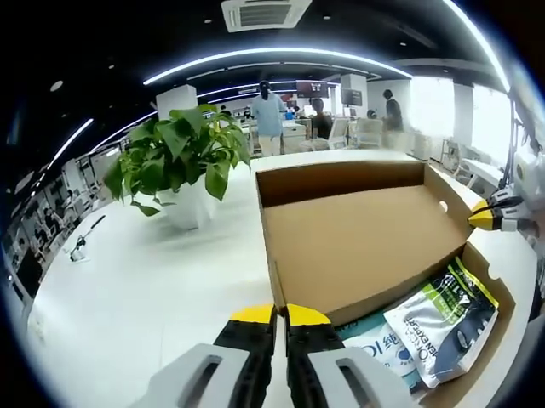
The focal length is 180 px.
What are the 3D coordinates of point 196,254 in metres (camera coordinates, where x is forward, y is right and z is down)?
(0.344, -0.179, 0.069)

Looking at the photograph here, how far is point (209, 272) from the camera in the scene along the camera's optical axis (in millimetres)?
302

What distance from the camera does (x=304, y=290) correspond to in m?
0.163

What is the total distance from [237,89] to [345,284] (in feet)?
21.503

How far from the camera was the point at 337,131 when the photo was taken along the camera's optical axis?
7.072 feet

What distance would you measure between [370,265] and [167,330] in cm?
30.1

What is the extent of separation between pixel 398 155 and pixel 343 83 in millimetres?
5456

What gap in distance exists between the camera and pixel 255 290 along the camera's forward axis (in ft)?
0.871

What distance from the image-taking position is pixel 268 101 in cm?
211.5

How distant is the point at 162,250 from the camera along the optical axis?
0.362 meters

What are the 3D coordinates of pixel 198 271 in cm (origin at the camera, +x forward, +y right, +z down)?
(30.3, -15.5, 9.3)

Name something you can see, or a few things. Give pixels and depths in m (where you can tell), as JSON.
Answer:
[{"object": "white table", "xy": [128, 289]}, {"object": "plant", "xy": [179, 153], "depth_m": 0.243}]

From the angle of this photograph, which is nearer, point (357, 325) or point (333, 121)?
point (357, 325)

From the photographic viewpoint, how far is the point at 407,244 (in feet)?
0.608

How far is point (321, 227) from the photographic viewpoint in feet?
0.699

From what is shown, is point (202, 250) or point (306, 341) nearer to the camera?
point (306, 341)

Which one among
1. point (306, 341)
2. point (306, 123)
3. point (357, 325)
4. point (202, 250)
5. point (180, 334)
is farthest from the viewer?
point (306, 123)

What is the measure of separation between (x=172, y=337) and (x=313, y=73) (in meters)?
6.527
